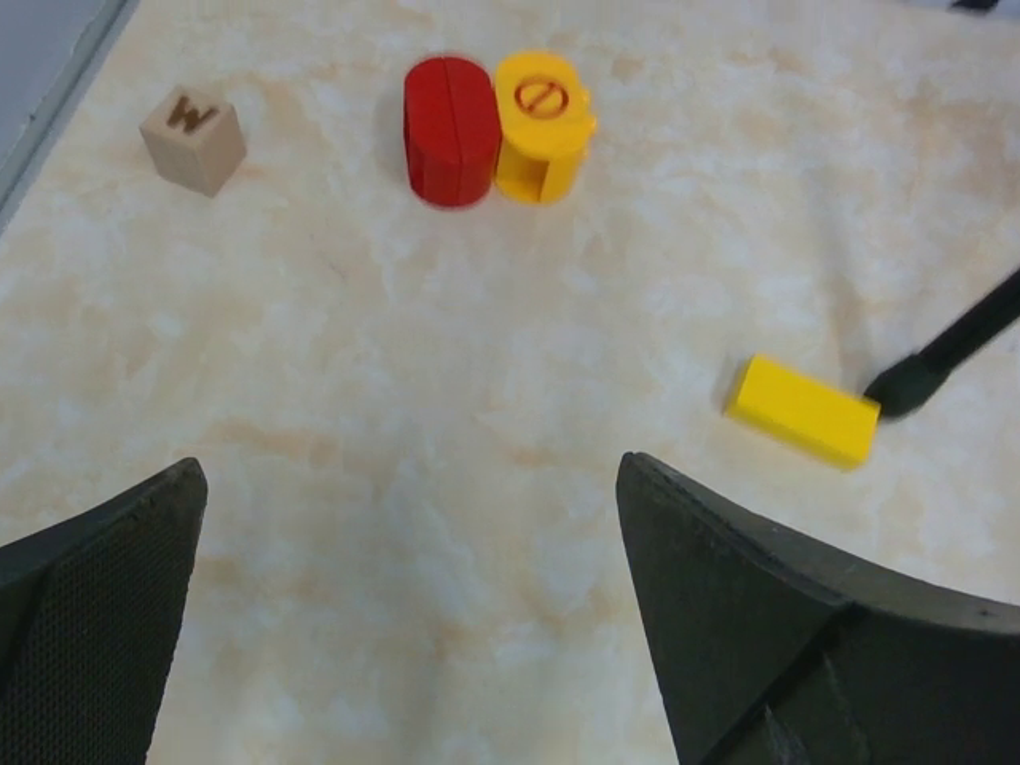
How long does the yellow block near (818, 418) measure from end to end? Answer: 5.3 centimeters
